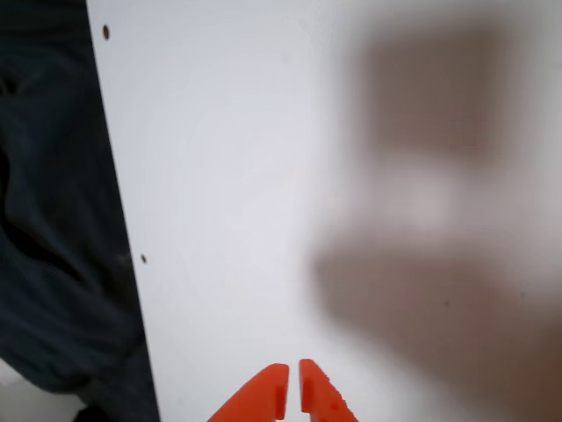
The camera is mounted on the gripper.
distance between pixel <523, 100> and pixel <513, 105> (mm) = 3
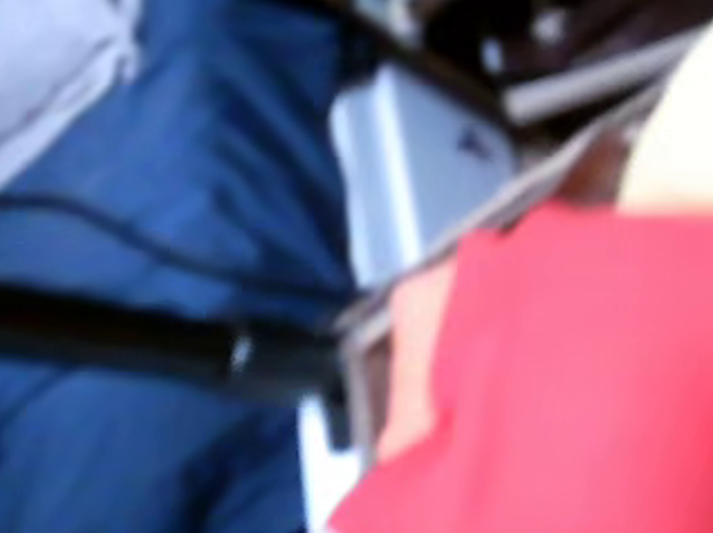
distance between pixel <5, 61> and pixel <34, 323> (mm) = 738
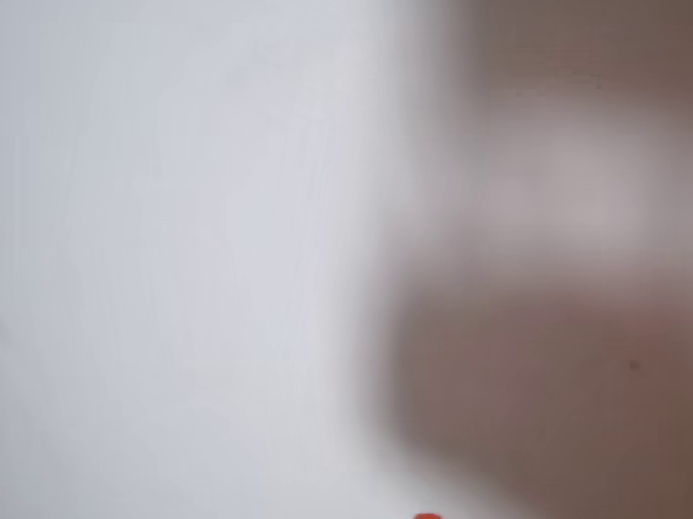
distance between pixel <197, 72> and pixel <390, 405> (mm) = 89
